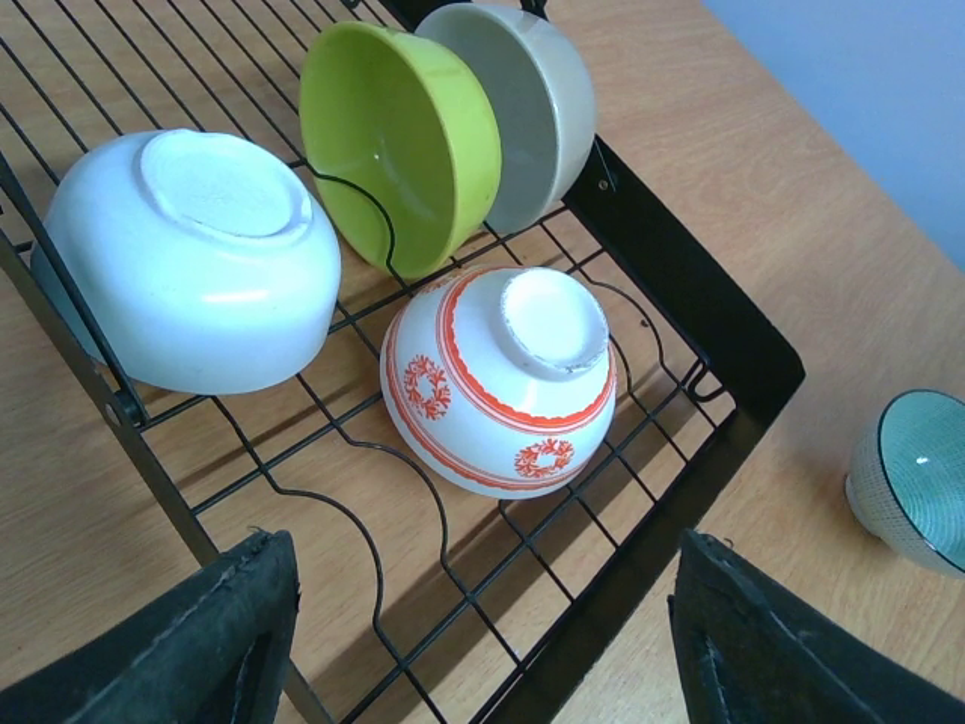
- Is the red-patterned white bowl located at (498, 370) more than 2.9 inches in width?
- Yep
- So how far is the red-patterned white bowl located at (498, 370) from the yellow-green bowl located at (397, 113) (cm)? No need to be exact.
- About 15 centimetres
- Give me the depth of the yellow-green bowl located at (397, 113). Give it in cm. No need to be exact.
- About 29 centimetres
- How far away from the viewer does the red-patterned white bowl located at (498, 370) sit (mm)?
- About 225 millimetres
